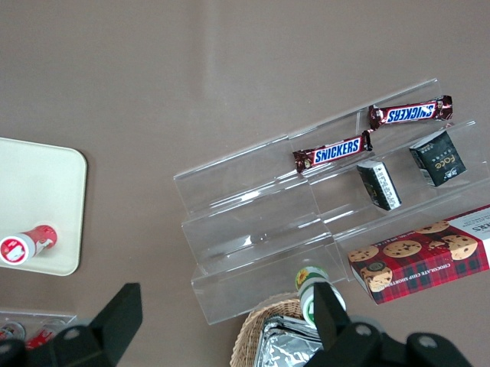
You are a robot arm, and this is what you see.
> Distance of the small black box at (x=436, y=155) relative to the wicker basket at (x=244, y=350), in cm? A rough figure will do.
47 centimetres
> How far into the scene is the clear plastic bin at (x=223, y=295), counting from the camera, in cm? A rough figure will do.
49 centimetres
